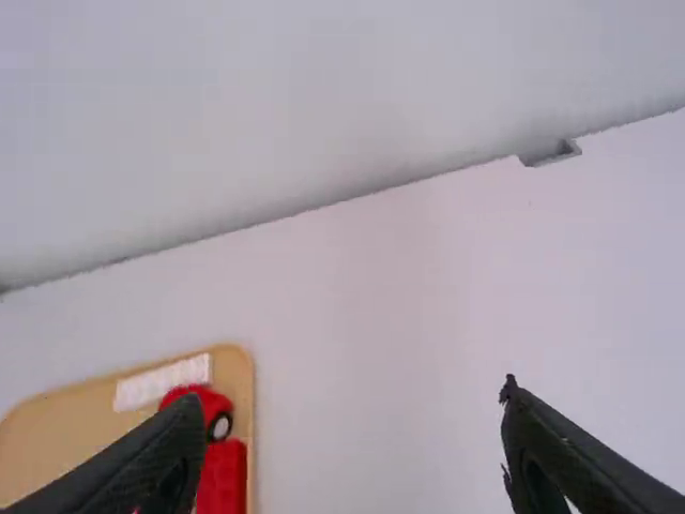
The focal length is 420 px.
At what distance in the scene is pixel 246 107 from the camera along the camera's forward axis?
0.45m

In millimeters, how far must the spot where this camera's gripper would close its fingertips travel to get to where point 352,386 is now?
278

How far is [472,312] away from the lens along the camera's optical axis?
1.252ft

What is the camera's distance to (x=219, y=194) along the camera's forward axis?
0.53 m

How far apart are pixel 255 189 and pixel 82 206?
214mm

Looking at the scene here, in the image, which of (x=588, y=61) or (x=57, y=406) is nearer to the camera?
(x=57, y=406)

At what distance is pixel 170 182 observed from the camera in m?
0.51

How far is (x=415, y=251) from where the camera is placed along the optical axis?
44.4 cm

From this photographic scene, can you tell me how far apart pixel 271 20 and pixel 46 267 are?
45.9 centimetres

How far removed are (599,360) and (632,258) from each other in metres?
0.11

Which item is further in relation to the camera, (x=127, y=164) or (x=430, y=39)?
(x=127, y=164)

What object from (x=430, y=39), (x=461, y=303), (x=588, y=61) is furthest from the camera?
(x=588, y=61)

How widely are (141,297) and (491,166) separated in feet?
1.47

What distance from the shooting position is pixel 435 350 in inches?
14.41

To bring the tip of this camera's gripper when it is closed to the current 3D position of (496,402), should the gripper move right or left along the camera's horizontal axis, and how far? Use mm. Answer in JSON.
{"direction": "right", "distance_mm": 112}

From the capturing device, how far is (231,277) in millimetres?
482

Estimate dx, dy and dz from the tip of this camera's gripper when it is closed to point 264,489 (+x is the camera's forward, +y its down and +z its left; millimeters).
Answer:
(228, 144, 68)

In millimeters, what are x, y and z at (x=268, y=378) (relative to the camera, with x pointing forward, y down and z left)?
(387, 109, 77)

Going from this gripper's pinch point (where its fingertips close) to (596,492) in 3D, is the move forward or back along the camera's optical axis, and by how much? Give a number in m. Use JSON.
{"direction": "back", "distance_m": 0.038}

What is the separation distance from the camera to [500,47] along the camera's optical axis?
437mm

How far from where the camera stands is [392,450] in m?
0.32

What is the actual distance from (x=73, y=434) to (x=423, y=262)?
0.38 m

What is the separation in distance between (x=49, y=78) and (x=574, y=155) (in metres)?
0.56

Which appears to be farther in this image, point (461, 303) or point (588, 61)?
point (588, 61)

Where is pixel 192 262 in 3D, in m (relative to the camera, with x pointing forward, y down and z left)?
(0.516, 0.002, 0.198)

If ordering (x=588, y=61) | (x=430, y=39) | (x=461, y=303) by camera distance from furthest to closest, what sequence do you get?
1. (x=588, y=61)
2. (x=430, y=39)
3. (x=461, y=303)

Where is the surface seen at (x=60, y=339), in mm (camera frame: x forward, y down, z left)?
(483, 92, 340)
